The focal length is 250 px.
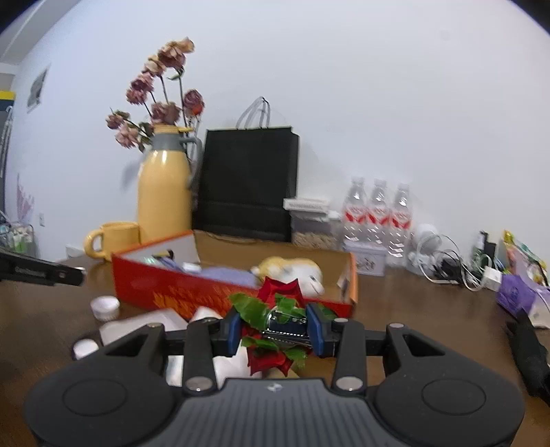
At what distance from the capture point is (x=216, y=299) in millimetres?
274

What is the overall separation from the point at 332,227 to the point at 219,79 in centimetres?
61.0

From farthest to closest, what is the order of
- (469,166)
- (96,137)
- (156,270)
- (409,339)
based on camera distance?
(96,137), (469,166), (156,270), (409,339)

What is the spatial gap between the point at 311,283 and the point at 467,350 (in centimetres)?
24.7

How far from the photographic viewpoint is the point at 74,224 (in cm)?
102.9

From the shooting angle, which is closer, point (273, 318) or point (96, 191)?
point (273, 318)

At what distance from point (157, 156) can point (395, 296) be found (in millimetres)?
600

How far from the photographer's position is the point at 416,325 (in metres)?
0.332

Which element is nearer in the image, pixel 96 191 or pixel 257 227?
pixel 257 227

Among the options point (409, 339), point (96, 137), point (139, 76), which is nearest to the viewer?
point (409, 339)

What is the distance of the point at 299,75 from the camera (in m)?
0.636

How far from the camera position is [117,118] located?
2.056ft

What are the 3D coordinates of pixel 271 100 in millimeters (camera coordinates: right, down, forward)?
(-11, -442, 676)

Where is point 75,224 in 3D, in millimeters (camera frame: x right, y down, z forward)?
(-1032, -125, 1024)

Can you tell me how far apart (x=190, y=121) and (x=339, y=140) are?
40.9cm

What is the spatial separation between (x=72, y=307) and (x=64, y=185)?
1.202 meters

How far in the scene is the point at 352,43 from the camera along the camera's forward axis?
0.566 meters

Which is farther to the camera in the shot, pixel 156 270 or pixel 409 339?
pixel 156 270

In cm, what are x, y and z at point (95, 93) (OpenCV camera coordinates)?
(-88.5, -76.2, 85.2)

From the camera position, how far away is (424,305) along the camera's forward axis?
0.406 m

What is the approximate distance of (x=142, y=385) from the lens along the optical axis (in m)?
0.051

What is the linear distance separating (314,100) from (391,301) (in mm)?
574

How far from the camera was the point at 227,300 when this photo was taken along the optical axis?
27.0 cm
